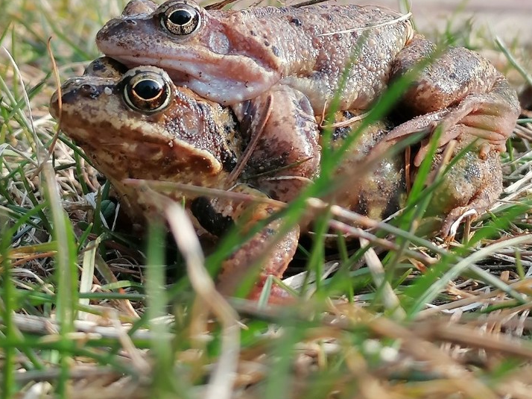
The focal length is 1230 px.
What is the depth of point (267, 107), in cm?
19.6
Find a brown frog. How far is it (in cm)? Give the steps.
Position in the image: (214, 154)
Opposite edges: (54, 116), (481, 211)
Size in the image = √((481 - 54)² + (211 - 116)²) = 437 px
Physical size ≈ 6.8 cm
Distance from the camera = focal length × physical size / size in the image = 1230 × 6.8 / 437 = 19.1 cm
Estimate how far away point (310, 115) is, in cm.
19.9
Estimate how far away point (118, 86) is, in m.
0.189
